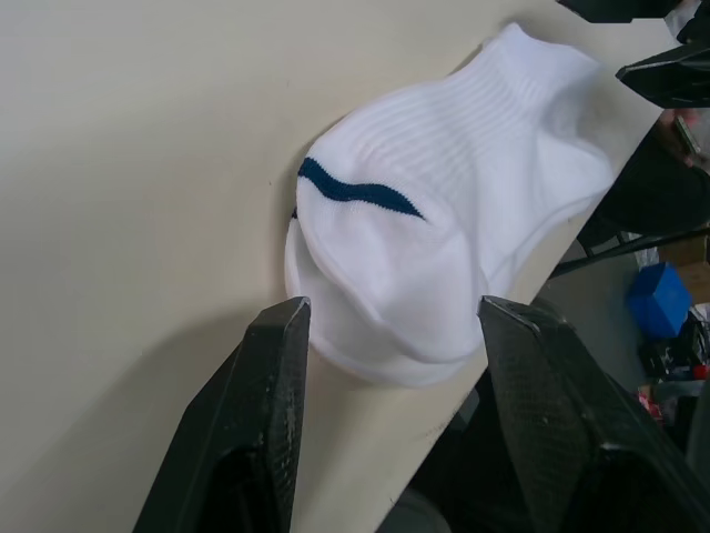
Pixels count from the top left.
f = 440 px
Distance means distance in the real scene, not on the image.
1. Judging from the image, how far is pixel (282, 272) from pixel (273, 292)?
0.7 centimeters
2. Please estimate how far pixel (100, 385) lies from pixel (498, 359).
[A] 13.7 centimeters
[B] 8.4 centimeters
[B]
3. depth from camera for pixel (273, 292)
[A] 11.8 centimeters
[B] 20.2 centimeters
[C] 4.0 centimeters
[D] 6.9 centimeters
[A]
4. How far away from the viewer does pixel (498, 359) sit?
[A] 28.9 centimeters
[B] 13.4 centimeters
[C] 19.7 centimeters
[D] 9.1 centimeters
[D]
5. Guess how far pixel (282, 272) is from the lens.
[A] 3.8 centimeters
[B] 12.2 centimeters
[C] 6.8 centimeters
[B]
6. From where this photo was taken, how far away is pixel (394, 263)?
[A] 21.4 centimeters
[B] 36.6 centimeters
[C] 12.6 centimeters
[C]
7. Report the depth value at pixel (100, 385).
[A] 2.0 centimeters
[B] 19.4 centimeters
[C] 9.1 centimeters
[D] 4.3 centimeters
[C]
8. Say whether pixel (489, 100) is located less than 10 centimeters from the camera that shot this.
[A] Yes
[B] No
[B]
